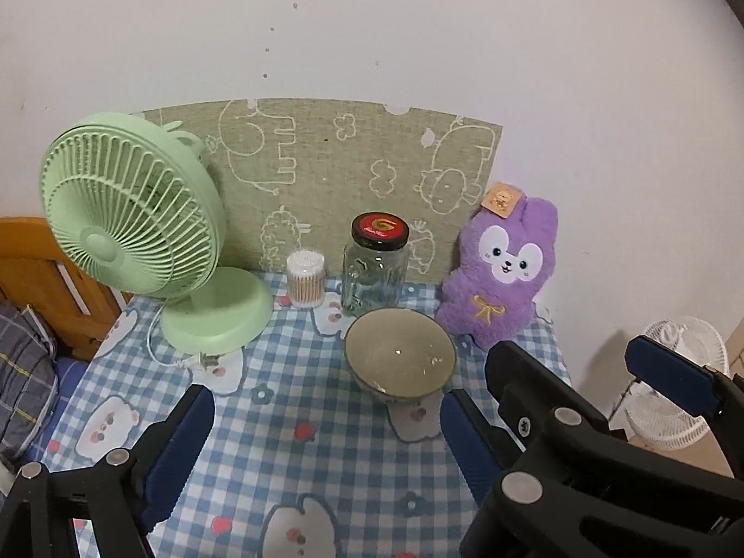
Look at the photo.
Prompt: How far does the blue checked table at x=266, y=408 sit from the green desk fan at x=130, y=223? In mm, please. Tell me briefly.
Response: About 253mm.

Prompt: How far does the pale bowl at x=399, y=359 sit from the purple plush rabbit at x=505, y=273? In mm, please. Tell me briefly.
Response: About 174mm.

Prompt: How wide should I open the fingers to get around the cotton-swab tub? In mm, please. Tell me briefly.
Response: Roughly 52mm.

